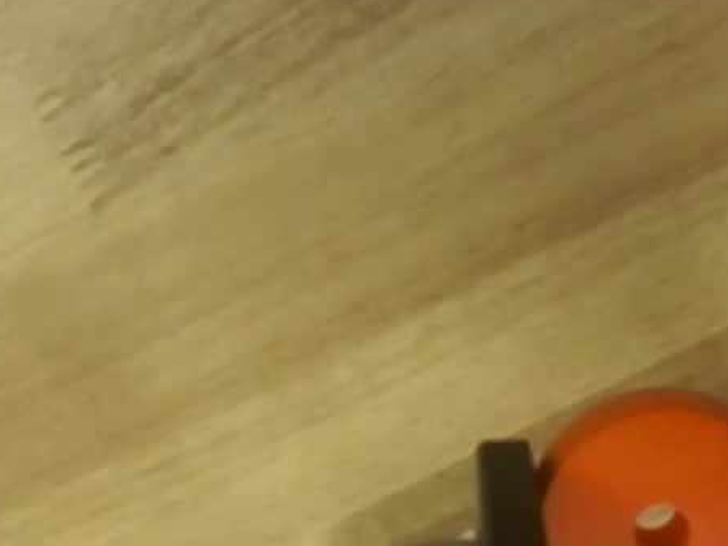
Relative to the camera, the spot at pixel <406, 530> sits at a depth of 21cm.
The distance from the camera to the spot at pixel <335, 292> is 21cm.
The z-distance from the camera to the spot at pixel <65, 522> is 23cm.
